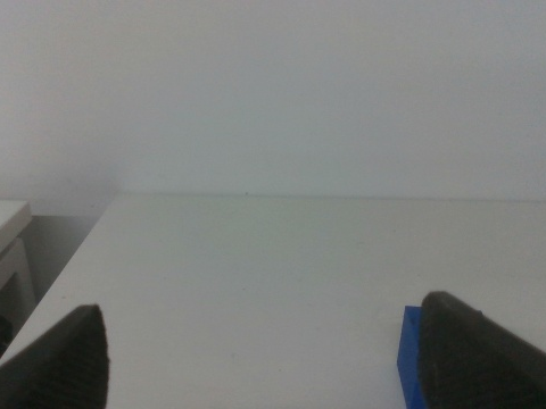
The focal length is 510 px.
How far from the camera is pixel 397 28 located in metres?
0.562

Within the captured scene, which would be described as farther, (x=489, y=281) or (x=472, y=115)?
(x=472, y=115)

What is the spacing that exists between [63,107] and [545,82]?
1.809 ft

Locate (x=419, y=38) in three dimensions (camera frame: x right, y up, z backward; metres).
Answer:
(0.157, 0.180, -0.566)

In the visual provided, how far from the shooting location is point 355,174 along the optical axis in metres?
0.638

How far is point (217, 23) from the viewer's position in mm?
562

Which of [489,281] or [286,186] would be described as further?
[286,186]

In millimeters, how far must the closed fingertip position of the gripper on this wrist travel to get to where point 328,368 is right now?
281

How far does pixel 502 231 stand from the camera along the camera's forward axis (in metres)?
0.581

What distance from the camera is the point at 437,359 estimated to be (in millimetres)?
110

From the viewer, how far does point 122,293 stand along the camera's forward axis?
0.463m

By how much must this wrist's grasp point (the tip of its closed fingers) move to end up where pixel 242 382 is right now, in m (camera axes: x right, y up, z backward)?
(-0.020, -0.096, -0.249)

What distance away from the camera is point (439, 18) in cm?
55.7

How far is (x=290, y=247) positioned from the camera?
544 millimetres

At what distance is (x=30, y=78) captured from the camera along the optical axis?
0.593 m

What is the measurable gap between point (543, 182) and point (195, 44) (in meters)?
0.443

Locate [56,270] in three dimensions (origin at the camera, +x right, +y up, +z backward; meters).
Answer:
(-0.302, -0.093, -0.708)

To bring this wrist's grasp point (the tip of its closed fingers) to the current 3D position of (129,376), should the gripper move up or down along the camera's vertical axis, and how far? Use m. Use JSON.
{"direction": "down", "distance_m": 0.094}

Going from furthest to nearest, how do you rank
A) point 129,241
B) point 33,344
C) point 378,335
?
point 129,241, point 378,335, point 33,344

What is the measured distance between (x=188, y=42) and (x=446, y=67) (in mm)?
287

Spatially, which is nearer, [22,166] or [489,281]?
[489,281]

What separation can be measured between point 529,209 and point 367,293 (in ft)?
0.930

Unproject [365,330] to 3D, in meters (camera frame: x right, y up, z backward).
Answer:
(0.075, -0.102, -0.423)

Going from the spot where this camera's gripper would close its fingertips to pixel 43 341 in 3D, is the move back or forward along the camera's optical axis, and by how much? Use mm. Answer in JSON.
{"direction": "back", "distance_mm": 24}

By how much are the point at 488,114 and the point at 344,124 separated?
0.533 ft

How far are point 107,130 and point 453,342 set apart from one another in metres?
0.580

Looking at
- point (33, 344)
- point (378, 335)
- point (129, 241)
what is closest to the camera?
point (33, 344)
